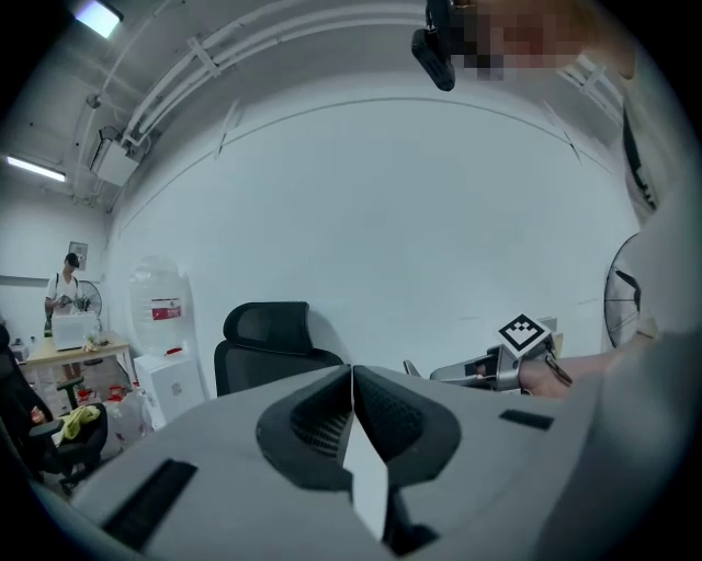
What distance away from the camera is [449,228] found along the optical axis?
0.53 m

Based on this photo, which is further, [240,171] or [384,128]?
[240,171]

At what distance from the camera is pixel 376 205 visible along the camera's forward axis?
0.58 metres

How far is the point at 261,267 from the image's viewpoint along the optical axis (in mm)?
643

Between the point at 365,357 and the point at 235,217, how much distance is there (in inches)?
33.88

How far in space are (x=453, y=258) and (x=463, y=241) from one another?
0.247ft

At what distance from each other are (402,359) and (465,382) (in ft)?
1.18

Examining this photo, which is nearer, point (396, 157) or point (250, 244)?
point (396, 157)

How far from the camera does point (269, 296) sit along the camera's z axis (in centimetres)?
63.0

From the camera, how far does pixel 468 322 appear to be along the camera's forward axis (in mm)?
500

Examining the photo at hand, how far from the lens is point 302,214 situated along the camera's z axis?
62.6cm

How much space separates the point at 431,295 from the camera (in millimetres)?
530

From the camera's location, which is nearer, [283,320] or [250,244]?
[283,320]

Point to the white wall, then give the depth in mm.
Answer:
[362,198], 588 mm

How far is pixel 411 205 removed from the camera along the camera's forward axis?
55.7 centimetres

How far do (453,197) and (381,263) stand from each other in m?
0.38

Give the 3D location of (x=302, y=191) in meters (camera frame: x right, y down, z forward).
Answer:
(-0.203, -0.376, 0.632)

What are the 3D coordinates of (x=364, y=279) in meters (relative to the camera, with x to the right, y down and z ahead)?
(0.049, -0.002, 0.571)
